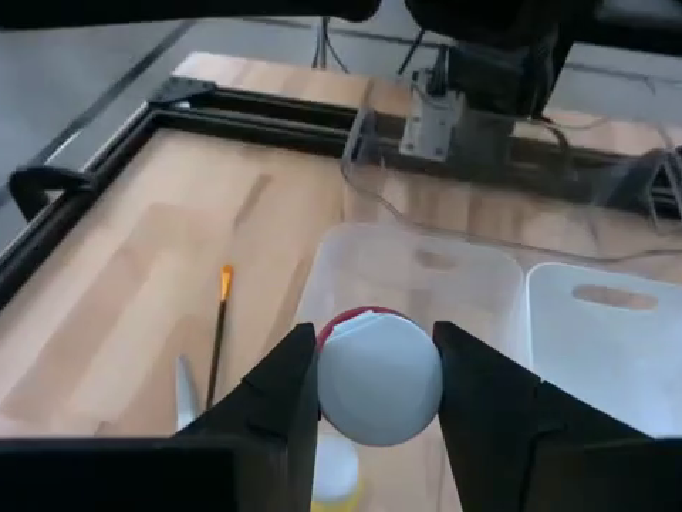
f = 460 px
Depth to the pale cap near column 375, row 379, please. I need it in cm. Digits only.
9
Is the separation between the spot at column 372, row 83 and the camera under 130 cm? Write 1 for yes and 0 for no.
1
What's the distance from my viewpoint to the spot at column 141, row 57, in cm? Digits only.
253
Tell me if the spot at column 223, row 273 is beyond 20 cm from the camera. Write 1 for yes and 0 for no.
1
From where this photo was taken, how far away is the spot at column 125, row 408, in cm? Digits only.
32
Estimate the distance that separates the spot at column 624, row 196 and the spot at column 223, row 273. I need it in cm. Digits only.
39
